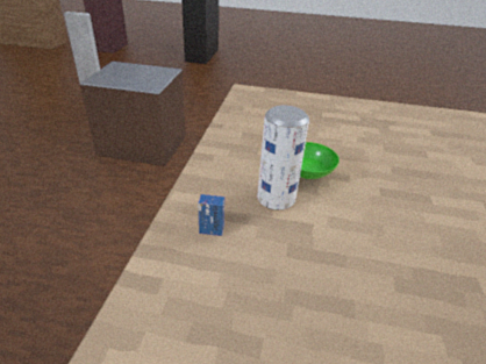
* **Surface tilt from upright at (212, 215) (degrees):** 0 degrees
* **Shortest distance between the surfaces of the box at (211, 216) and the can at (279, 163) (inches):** 2.6 inches
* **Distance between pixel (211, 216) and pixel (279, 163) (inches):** 4.2 inches
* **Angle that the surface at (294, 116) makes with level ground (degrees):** 2 degrees
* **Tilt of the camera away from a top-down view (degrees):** 53 degrees
